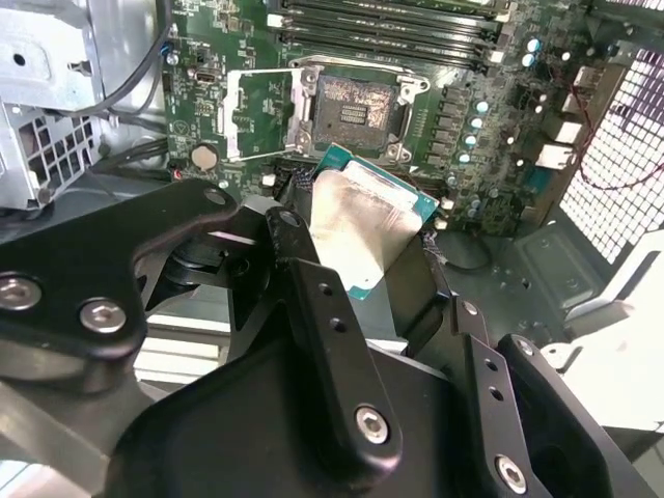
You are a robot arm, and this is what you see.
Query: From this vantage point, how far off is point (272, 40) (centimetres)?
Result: 28.3 centimetres.
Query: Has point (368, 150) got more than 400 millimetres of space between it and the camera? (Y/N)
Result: N.
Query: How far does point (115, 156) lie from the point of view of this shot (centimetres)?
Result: 34.1 centimetres.
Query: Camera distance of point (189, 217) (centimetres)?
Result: 9.1 centimetres.
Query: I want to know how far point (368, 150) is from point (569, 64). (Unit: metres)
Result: 0.151 metres.
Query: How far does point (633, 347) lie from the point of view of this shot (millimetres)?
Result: 242 millimetres.
